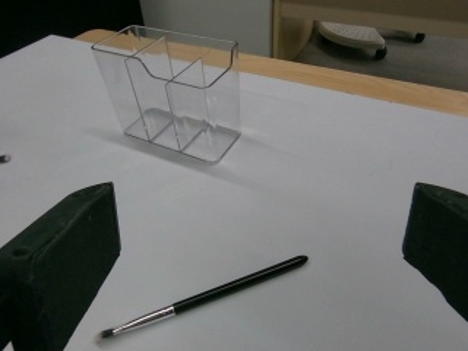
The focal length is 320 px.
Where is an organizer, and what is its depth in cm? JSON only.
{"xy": [174, 91], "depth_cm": 27.1}
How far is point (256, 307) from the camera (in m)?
0.214
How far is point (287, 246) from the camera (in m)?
0.247
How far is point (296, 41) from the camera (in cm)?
169.0
